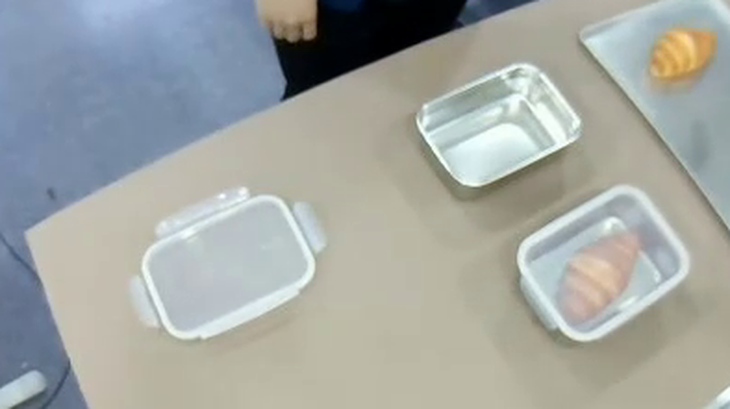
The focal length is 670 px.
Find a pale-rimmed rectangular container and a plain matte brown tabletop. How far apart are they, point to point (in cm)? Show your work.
Pale-rimmed rectangular container: at (538, 269), depth ≈ 77.1 cm
Plain matte brown tabletop: at (382, 402), depth ≈ 72.2 cm
Gap across the image ≈ 23.6 cm
Depth gap = 77.1 - 72.2 = 4.9 cm
Total distance = sqrt(gap across the image^2 + depth gap^2) = sqrt(23.6^2 + 4.9^2) = 24.1 cm
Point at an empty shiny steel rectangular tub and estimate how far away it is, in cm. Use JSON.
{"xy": [495, 132], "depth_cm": 83.7}
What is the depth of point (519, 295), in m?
0.765
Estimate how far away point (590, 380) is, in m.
0.731
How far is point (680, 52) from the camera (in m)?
0.841
